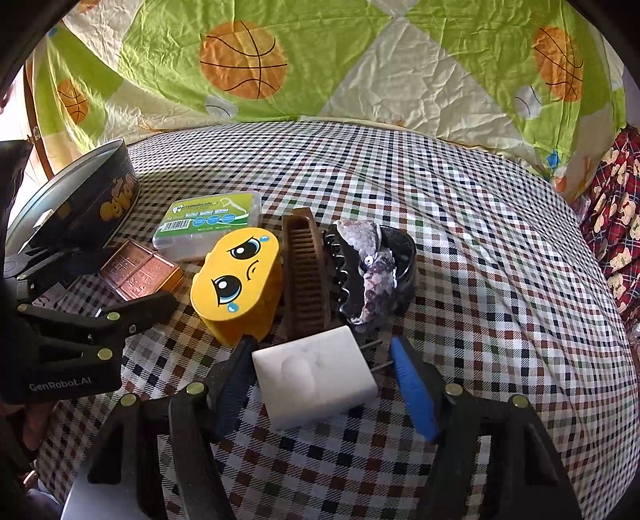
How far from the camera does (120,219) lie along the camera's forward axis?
0.184 meters

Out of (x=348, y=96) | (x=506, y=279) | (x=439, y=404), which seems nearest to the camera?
(x=439, y=404)

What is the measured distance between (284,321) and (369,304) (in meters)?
0.050

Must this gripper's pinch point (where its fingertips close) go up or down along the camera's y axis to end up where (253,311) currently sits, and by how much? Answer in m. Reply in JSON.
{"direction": "up", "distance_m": 0.021}

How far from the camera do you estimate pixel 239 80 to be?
11.59 inches

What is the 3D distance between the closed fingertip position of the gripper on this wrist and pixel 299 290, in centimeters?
3.2

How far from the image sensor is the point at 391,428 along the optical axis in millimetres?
98

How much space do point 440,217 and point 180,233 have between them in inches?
8.37

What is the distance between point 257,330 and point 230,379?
0.040m

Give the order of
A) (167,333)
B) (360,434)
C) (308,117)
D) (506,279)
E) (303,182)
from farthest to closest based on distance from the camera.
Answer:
(308,117), (303,182), (506,279), (167,333), (360,434)

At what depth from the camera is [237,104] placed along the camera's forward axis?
34.2cm

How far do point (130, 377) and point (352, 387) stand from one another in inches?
4.99

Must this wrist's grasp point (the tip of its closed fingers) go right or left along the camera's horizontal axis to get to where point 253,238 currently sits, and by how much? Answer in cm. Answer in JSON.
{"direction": "left", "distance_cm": 4.0}

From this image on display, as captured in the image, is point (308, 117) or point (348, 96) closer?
point (348, 96)

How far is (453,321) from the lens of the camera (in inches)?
5.34

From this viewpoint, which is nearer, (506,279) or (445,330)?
(445,330)

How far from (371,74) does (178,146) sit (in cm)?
33.8

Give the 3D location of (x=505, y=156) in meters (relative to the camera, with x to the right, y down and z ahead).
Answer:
(0.326, -0.214, 0.311)

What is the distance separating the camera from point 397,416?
102mm

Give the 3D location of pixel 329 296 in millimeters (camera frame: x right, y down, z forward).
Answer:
(3, 11, 130)

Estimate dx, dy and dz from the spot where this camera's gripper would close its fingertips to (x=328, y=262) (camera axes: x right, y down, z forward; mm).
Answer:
(2, -44, 14)

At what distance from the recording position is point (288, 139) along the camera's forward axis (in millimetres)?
311

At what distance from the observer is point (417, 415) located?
0.074m

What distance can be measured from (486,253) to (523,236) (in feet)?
0.281

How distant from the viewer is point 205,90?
310 mm

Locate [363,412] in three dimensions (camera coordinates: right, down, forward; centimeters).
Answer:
(1.9, 6.5, 10.4)

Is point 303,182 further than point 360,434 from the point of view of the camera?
Yes
